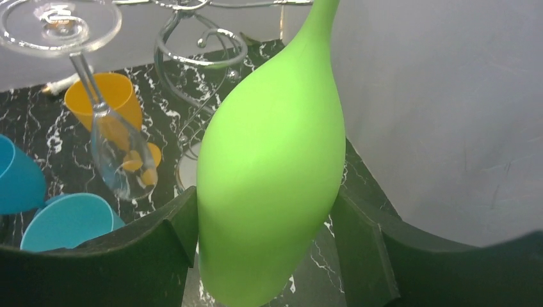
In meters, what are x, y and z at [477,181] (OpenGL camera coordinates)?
(0.242, -0.030, -0.323)

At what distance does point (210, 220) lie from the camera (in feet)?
0.394

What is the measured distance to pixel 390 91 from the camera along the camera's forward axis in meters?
0.400

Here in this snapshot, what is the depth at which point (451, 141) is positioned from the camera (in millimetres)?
333

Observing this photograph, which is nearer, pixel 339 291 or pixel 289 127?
pixel 289 127

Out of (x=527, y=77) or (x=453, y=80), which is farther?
(x=453, y=80)

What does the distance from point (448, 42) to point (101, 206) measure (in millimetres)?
414

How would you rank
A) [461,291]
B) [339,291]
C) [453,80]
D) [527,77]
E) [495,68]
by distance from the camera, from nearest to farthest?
[461,291] < [527,77] < [495,68] < [453,80] < [339,291]

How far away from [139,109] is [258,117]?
1.188 ft

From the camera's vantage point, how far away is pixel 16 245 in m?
0.413

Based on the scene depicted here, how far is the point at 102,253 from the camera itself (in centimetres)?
6.1

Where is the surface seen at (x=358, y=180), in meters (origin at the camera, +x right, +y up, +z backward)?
(0.160, -0.045, -0.514)

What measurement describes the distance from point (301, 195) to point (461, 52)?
28.5 cm

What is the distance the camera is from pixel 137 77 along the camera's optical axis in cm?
62.8

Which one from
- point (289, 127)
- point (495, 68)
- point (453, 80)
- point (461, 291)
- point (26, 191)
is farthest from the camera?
point (26, 191)

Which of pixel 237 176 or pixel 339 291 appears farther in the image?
pixel 339 291

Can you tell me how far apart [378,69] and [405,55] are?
58mm

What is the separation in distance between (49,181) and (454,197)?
63.3cm

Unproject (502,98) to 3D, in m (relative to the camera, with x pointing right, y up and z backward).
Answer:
(0.222, 0.056, -0.265)

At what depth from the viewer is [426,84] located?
1.104ft

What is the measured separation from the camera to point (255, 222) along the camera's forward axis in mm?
109

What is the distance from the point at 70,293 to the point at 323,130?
0.085 meters

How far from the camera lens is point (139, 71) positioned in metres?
0.637
